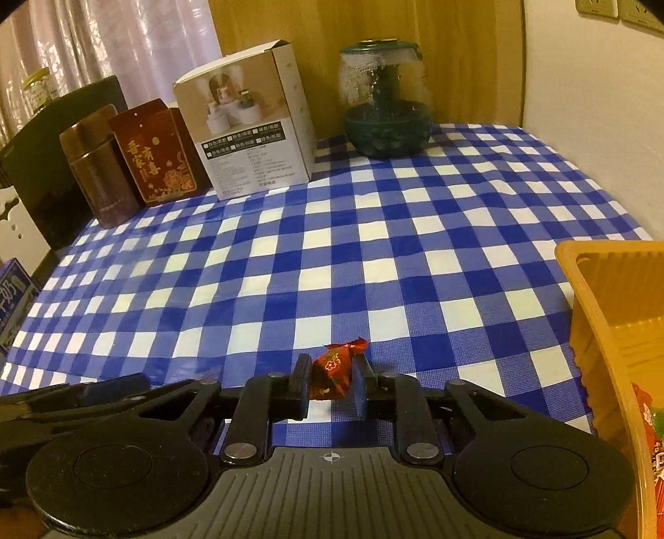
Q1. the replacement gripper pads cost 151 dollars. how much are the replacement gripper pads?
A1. they cost 151 dollars.

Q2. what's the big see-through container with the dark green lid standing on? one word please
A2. tablecloth

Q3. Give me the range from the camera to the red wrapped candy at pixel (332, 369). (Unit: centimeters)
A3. approx. 13.5 cm

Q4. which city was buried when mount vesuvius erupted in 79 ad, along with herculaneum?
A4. it was pompeii.

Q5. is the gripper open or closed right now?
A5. it's nearly closed, with its jaws around a small red wrapped item.

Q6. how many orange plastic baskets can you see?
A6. just one

